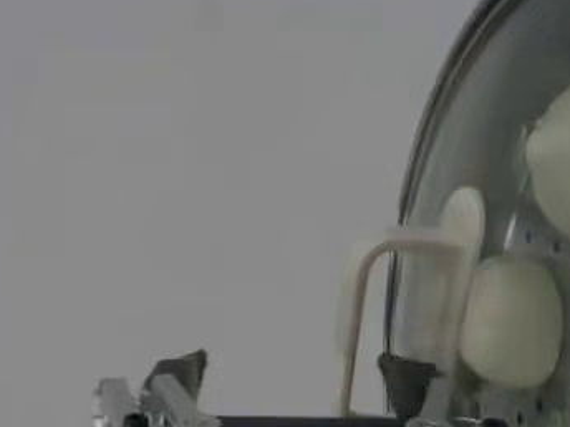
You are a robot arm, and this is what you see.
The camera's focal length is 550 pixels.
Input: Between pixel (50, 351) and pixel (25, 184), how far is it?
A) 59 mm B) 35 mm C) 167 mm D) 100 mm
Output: C
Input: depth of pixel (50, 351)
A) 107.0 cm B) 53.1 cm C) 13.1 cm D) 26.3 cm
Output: B
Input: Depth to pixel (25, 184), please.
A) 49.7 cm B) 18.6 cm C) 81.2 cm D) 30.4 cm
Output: A
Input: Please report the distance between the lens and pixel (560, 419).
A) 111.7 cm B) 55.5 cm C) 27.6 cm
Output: C
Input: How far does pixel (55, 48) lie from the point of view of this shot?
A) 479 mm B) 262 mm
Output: A
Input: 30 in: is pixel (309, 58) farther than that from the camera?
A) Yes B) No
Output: B
